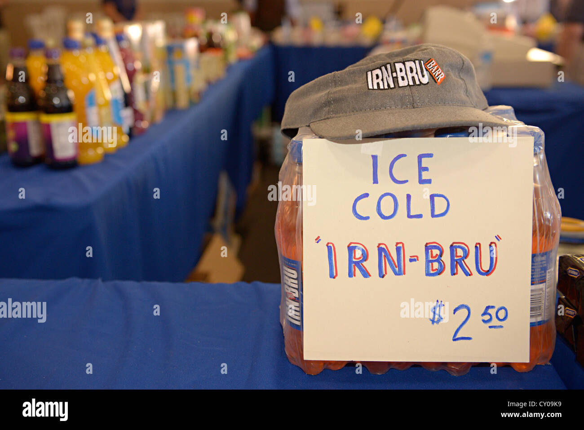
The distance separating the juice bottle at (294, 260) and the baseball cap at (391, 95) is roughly 19.7 centimeters.
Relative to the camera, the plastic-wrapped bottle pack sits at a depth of 80.4 centimeters.
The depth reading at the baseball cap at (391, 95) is 80.9 centimeters.
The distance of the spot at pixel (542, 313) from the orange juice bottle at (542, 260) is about 5.5 centimeters.
